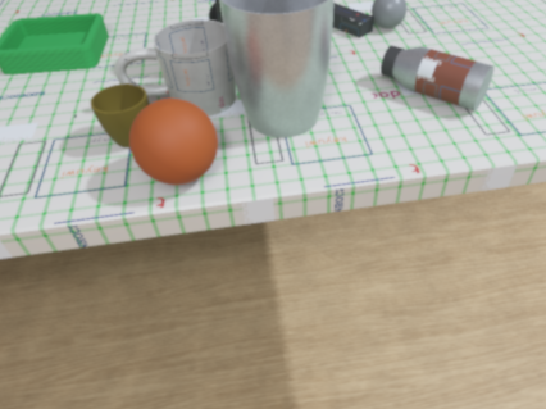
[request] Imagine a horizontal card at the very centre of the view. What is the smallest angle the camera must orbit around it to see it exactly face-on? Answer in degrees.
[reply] 45
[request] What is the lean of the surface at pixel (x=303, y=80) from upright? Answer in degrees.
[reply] 5
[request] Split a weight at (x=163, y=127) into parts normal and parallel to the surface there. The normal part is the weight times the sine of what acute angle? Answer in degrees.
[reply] 56
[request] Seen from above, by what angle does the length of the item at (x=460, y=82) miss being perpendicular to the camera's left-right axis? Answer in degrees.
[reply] 49
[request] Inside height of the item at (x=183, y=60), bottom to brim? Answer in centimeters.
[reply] 5.9
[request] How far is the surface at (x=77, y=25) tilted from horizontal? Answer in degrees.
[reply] 88
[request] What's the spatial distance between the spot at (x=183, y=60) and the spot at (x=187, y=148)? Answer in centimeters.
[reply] 10.8
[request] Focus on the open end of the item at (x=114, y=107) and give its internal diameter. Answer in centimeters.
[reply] 4.2
